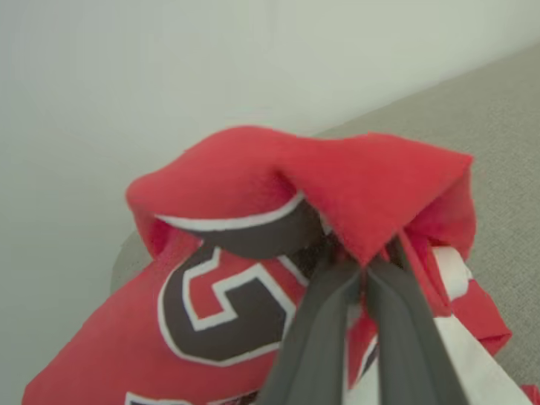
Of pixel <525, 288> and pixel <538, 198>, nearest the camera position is pixel <525, 288>.
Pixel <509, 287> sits 21.3 cm from the camera.
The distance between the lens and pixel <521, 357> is 18.3 cm.
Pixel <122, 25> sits 34.7 cm from the camera.
